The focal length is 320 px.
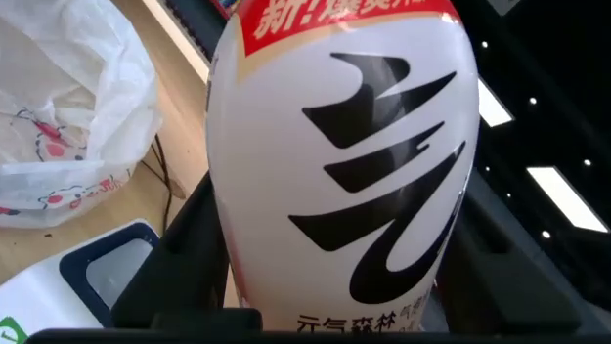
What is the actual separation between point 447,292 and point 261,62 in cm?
7.9

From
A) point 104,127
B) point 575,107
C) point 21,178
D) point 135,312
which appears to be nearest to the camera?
point 135,312

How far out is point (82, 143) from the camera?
1.275ft

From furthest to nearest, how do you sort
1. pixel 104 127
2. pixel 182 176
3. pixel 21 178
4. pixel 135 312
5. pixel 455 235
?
pixel 182 176 > pixel 104 127 > pixel 21 178 > pixel 455 235 > pixel 135 312

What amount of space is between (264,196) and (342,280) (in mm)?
26

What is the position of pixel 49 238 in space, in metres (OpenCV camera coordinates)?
(-0.217, 0.057, 0.268)

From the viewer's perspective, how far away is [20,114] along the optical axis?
33.6 cm

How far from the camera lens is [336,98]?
0.058 metres

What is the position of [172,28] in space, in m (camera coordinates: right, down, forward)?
(-0.212, -0.229, 0.506)

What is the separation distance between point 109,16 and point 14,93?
0.138m

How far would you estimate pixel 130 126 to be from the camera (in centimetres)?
36.5

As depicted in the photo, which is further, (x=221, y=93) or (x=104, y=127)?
(x=104, y=127)

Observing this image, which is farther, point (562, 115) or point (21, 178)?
point (562, 115)

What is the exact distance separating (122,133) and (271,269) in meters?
0.353

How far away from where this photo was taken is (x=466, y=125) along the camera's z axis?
67 millimetres

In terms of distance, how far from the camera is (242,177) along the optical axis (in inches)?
2.59

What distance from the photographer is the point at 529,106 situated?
3132 millimetres

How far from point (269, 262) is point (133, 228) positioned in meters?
0.231

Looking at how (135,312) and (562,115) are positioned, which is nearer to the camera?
(135,312)

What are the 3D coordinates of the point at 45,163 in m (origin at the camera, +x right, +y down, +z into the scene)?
(-0.224, -0.007, 0.273)

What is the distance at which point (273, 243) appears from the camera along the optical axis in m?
0.070

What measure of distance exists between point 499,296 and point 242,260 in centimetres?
5.7

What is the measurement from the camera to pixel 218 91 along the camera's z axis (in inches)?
2.58
